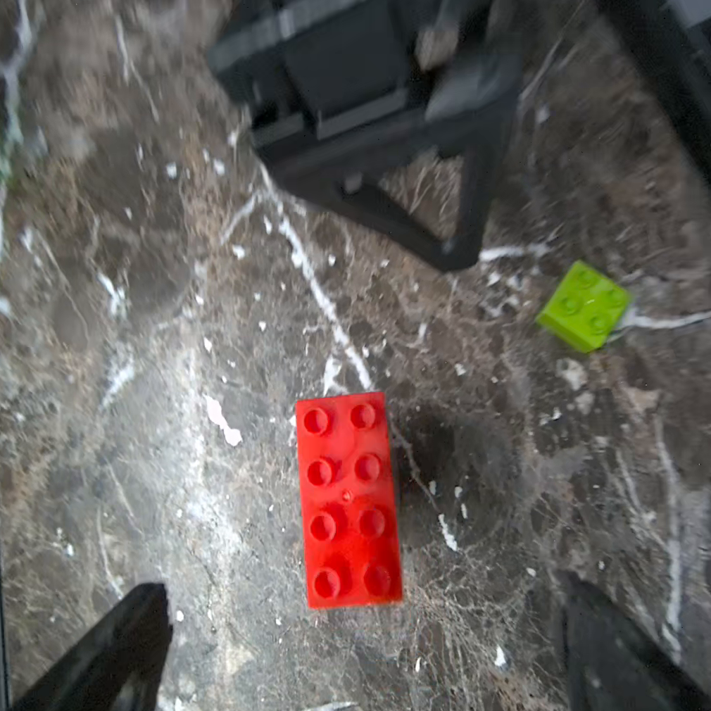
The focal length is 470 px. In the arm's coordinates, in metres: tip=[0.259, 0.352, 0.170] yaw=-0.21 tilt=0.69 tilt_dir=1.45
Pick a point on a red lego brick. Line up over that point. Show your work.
Red lego brick: pixel (348, 496)
Where the gripper would land: (374, 542)
Error right in the image ≈ -0.009 m
Error up in the image ≈ 0.013 m
Image right, in the arm's axes = (cos(yaw), sin(yaw)) = (cos(-0.21), sin(-0.21)) = (0.978, -0.208)
Image up, in the arm's axes = (-sin(yaw), cos(yaw)) = (0.208, 0.978)
Move = error right × image right + error up × image up = -0.009 × (0.978, -0.208) + 0.013 × (0.208, 0.978) = (-0.006, 0.015) m
Target = tip + move = (0.259, 0.352) + (-0.006, 0.015) = (0.253, 0.367) m
Length of the move = √((-0.006)² + 0.015²) = 0.016 m
Lined up before the move (within 0.02 m)? 0.016 < 0.02, so yes
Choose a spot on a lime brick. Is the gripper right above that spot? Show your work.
Lime brick: pixel (587, 305)
Where the gripper would land: (374, 542)
Error right in the image ≈ 0.105 m
Error up in the image ≈ 0.094 m
Image right, in the arm's axes = (cos(yaw), sin(yaw)) = (cos(-0.21), sin(-0.21)) = (0.978, -0.208)
Image up, in the arm's axes = (-sin(yaw), cos(yaw)) = (0.208, 0.978)
Move = error right × image right + error up × image up = 0.105 × (0.978, -0.208) + 0.094 × (0.208, 0.978) = (0.122, 0.070) m
Target = tip + move = (0.259, 0.352) + (0.122, 0.070) = (0.381, 0.422) m
Length of the move = √(0.122² + 0.070²) = 0.141 m
Lined up (within 0.02 m)? 0.141 ≥ 0.02, so no
